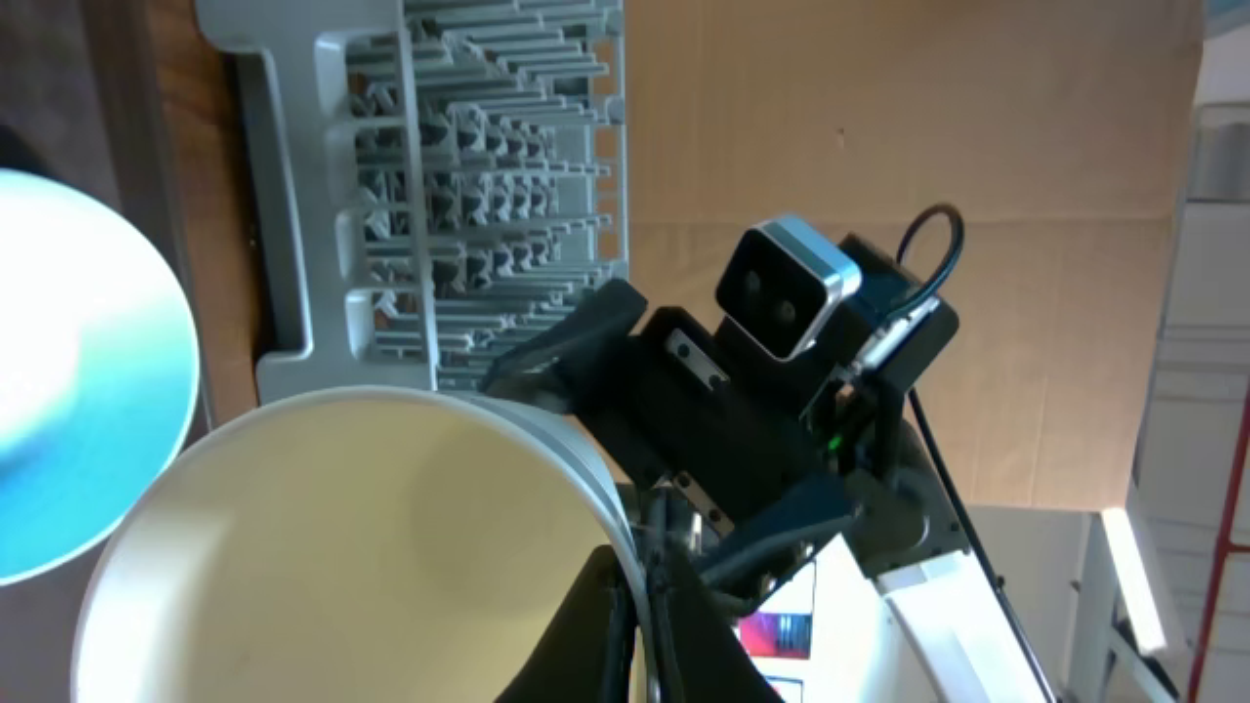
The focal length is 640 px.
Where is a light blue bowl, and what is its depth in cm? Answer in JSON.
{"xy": [84, 457], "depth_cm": 22.7}
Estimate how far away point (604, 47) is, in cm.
71.9
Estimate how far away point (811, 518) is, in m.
0.214
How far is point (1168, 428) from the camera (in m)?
2.729
